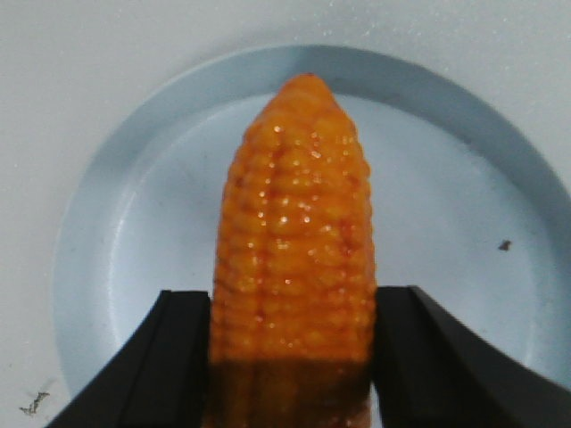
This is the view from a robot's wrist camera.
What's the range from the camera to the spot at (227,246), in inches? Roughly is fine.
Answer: 4 inches
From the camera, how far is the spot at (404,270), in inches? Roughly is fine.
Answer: 6 inches
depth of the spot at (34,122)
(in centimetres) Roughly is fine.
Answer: 18 centimetres
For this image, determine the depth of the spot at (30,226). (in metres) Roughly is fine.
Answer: 0.18 metres
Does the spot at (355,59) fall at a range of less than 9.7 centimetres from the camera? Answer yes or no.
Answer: no
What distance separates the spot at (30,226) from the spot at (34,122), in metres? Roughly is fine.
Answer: 0.04 metres
